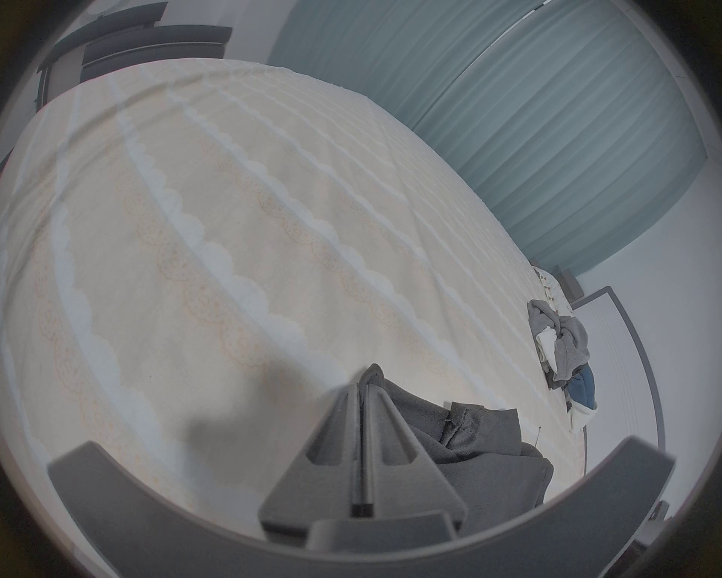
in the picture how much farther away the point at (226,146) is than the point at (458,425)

The point at (226,146) is 22 mm farther back.

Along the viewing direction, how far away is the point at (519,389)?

Roughly 208 mm.

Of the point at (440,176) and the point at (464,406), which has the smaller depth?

I'd say the point at (464,406).

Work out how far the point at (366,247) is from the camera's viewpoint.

The camera is 162 mm from the point at (366,247).

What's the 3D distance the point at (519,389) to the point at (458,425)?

193 mm or so.

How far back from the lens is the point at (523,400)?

The point at (523,400) sits about 204 mm away.

